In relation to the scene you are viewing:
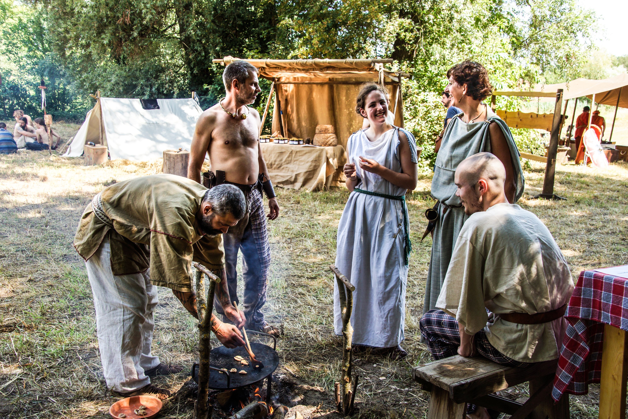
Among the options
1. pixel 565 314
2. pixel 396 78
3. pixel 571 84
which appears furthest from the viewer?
pixel 571 84

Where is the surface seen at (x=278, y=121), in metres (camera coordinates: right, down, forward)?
(-0.83, -2.05, 9.88)

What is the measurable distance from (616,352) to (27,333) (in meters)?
3.75

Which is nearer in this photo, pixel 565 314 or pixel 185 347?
pixel 565 314

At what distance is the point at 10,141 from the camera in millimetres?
11883

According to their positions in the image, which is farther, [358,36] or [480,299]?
[358,36]

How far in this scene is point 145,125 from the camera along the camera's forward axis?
1207cm

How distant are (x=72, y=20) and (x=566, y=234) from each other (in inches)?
714

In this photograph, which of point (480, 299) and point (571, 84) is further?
point (571, 84)

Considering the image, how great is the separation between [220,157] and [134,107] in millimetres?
10365

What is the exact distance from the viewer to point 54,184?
8.45m

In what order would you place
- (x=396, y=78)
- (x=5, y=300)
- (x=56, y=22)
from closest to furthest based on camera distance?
1. (x=5, y=300)
2. (x=396, y=78)
3. (x=56, y=22)

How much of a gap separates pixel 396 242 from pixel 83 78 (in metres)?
19.2

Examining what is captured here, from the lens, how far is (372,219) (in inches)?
116

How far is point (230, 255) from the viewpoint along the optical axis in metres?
3.20

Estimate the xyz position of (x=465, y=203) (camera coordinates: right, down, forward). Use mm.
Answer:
(711, -26, 1999)

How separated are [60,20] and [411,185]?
18922 mm

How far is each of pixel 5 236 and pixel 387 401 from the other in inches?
211

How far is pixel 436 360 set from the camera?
2285 millimetres

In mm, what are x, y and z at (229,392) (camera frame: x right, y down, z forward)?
(-475, 1029, 2393)

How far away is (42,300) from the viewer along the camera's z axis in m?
3.81

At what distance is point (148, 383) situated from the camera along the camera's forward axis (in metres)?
2.59

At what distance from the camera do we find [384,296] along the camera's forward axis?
2.90m
